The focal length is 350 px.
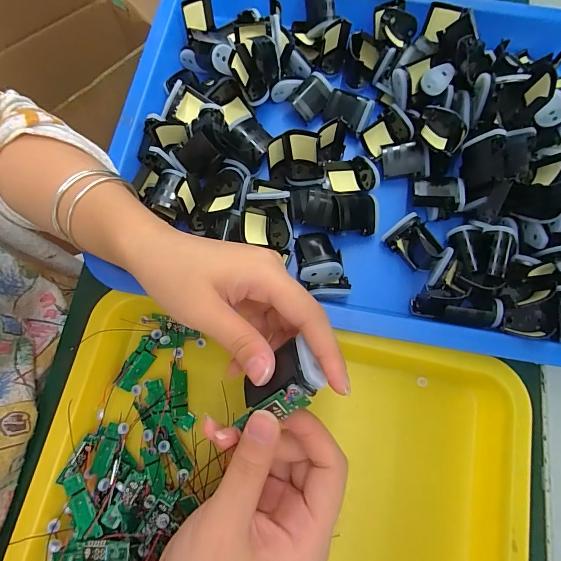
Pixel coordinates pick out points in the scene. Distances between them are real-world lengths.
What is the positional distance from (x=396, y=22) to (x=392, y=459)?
0.395 m

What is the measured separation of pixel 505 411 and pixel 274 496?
187 mm

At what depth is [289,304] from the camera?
0.173 metres

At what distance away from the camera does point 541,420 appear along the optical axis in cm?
28.2

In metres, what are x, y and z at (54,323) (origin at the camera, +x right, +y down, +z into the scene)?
(-0.202, 0.039, 0.317)

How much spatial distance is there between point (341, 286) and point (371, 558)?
0.663 feet

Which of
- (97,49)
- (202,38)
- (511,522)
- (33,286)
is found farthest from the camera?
(97,49)

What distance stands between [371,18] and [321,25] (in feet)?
0.202

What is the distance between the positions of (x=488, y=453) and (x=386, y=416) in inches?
2.92

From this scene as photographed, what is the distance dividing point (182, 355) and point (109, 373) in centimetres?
5.5

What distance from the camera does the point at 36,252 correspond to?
0.301m

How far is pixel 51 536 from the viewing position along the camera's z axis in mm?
234

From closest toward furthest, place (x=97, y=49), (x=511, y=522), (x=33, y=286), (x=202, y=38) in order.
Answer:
(x=511, y=522), (x=33, y=286), (x=202, y=38), (x=97, y=49)

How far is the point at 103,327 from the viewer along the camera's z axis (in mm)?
265

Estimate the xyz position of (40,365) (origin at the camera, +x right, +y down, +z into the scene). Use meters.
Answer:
(-0.202, 0.072, 0.299)

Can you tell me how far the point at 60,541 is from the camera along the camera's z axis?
0.233 m

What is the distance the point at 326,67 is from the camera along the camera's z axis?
1.184 ft

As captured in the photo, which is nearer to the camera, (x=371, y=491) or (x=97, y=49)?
(x=371, y=491)

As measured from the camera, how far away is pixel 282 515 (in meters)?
0.165

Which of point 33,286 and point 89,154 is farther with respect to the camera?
point 33,286

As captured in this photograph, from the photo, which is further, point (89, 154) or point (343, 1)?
point (343, 1)

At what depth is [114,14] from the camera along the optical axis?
0.853 metres

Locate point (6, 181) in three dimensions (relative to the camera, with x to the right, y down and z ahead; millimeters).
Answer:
(-196, -71, 254)
